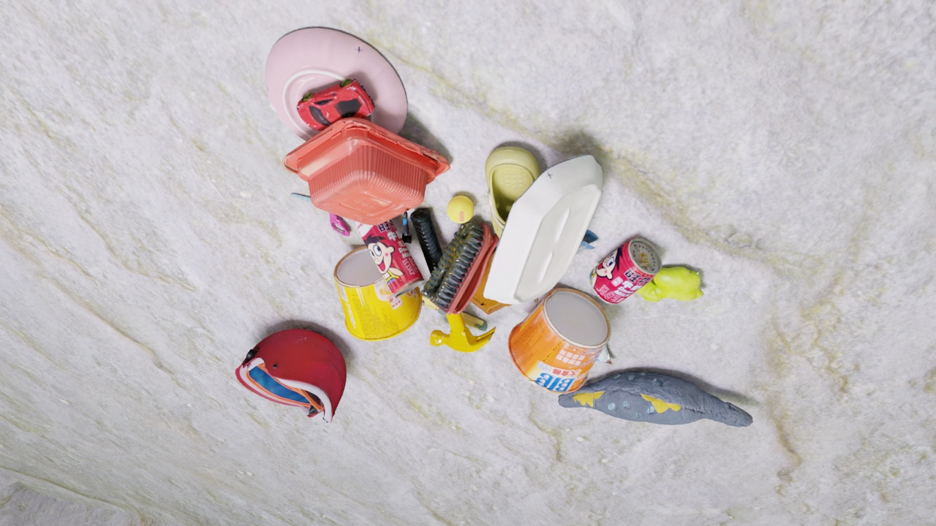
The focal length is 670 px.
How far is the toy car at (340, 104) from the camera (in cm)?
83.5
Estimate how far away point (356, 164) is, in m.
0.87
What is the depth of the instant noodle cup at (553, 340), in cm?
109.2
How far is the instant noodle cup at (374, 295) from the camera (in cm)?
110.8
